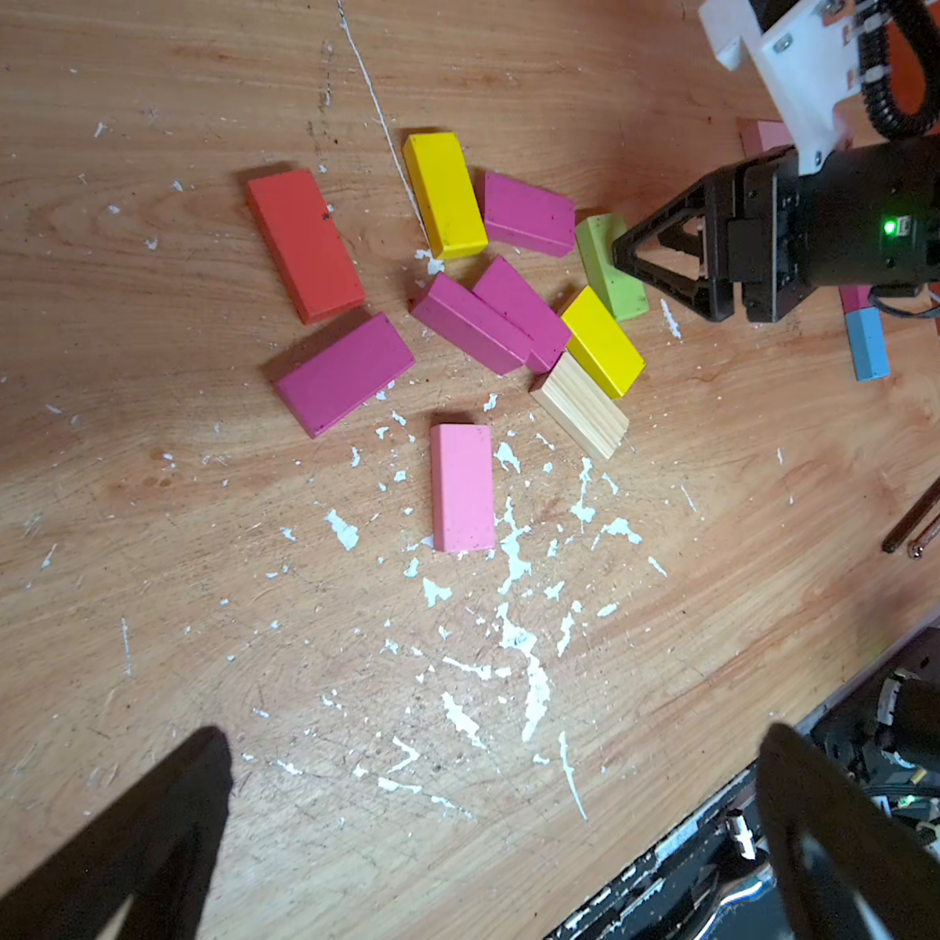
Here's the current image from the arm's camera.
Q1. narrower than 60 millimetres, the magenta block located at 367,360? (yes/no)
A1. Yes.

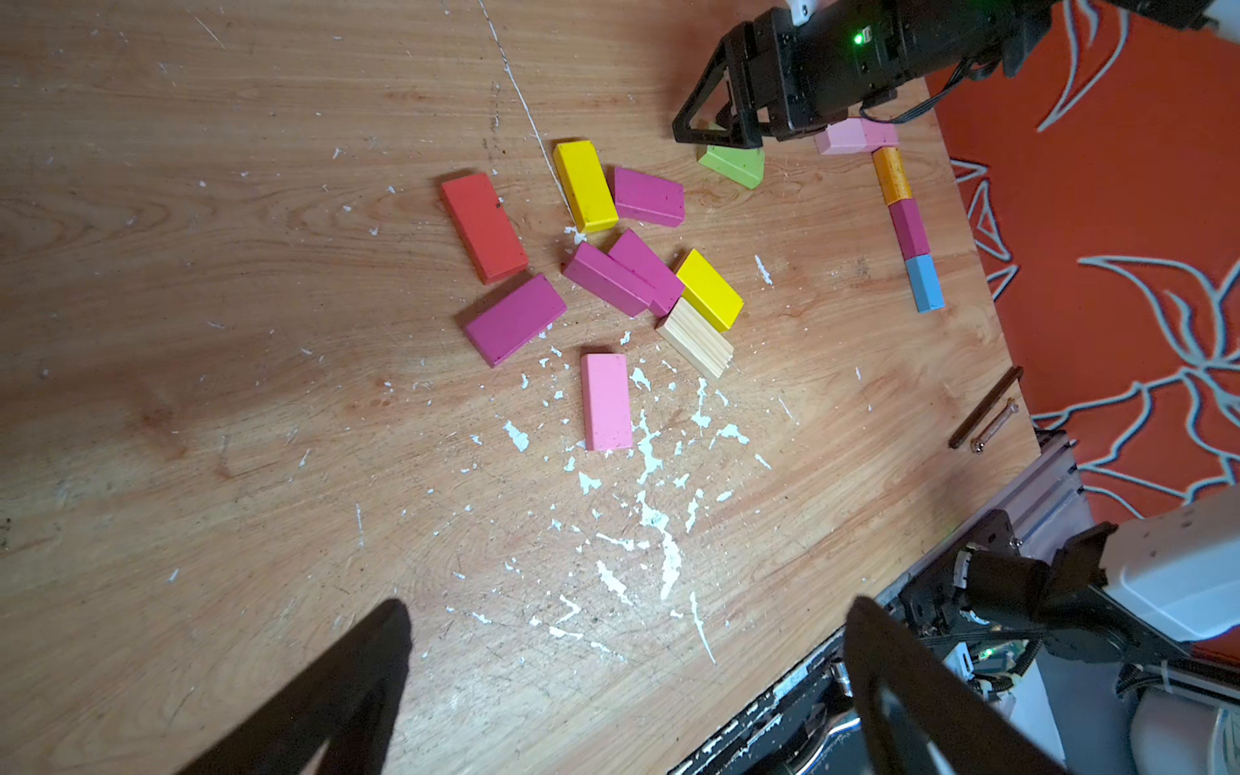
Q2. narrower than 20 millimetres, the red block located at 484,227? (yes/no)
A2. No.

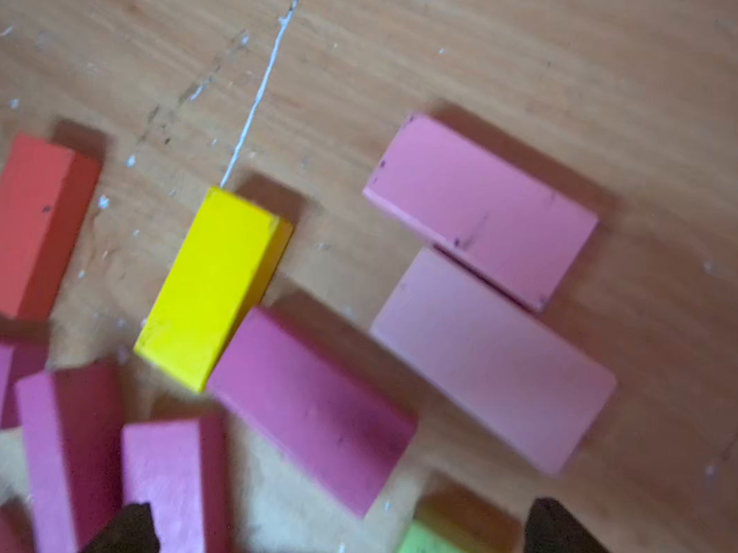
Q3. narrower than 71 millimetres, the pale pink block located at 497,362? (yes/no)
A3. Yes.

